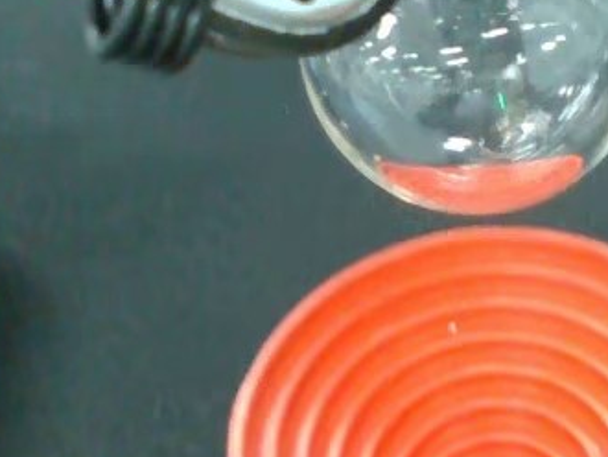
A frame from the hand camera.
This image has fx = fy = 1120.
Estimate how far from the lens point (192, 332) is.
About 30.3 cm from the camera.
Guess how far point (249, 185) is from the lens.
Somewhere near 34.2 cm.
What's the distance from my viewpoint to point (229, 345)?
I'd say 29.7 cm.
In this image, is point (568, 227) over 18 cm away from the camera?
yes
